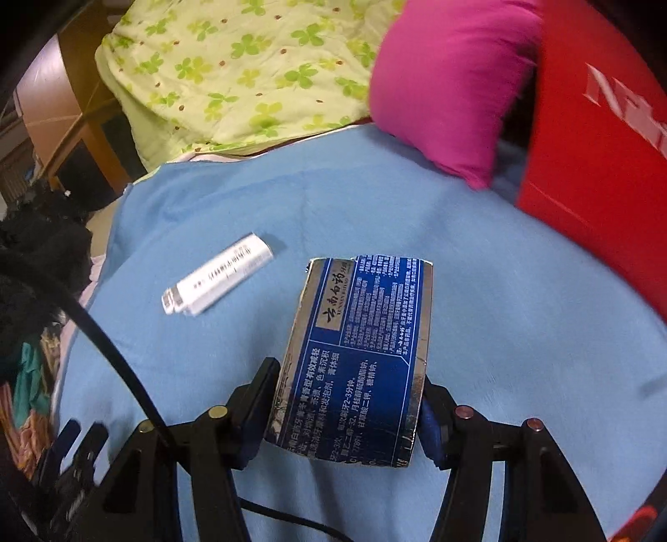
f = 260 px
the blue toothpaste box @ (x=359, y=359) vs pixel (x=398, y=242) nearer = the blue toothpaste box @ (x=359, y=359)
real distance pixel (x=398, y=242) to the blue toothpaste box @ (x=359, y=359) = 15.2 cm
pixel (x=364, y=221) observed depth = 25.2 cm
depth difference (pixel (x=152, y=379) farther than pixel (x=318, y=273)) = 9.0 cm
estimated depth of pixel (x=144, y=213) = 43.1 cm
